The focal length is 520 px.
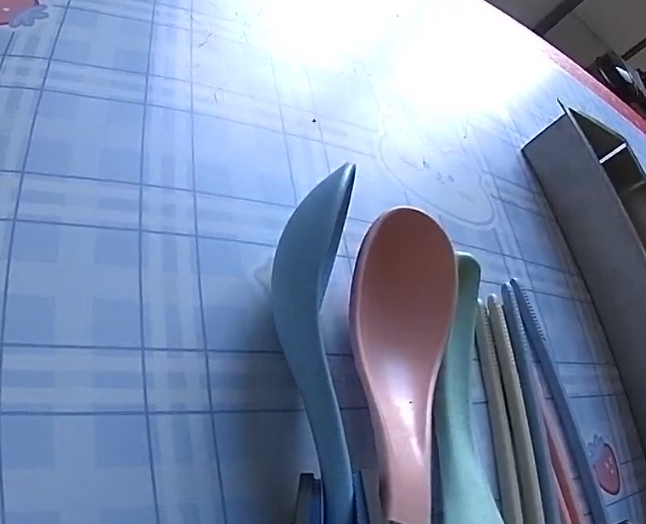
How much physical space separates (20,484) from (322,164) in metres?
0.14

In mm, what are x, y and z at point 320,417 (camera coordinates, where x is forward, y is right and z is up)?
(112, -1, -34)

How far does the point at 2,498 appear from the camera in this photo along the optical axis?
86mm

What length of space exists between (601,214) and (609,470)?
13.1cm

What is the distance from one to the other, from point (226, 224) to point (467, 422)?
0.10 m

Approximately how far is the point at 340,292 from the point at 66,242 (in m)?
0.08

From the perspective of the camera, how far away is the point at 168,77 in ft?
0.57

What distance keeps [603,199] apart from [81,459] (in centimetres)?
26.0

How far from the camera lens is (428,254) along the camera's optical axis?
164 millimetres

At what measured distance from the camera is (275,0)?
24.0 cm

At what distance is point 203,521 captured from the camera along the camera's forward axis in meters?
0.11

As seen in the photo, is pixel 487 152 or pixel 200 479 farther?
pixel 487 152

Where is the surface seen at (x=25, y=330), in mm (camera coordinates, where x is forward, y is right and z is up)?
(108, -69, -13)

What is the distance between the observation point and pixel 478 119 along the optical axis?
0.933ft

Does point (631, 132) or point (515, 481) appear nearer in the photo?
point (515, 481)

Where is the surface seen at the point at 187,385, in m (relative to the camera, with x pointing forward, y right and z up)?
(0.122, -0.033, -0.029)

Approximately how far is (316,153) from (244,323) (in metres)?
0.08

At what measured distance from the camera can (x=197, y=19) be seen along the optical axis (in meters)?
0.20

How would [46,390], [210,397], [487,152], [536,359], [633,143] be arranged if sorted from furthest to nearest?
1. [633,143]
2. [487,152]
3. [536,359]
4. [210,397]
5. [46,390]

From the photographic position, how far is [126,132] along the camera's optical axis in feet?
0.50

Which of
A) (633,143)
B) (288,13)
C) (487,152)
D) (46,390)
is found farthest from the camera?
(633,143)

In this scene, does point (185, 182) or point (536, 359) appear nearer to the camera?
point (185, 182)

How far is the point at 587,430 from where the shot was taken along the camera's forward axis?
200 millimetres
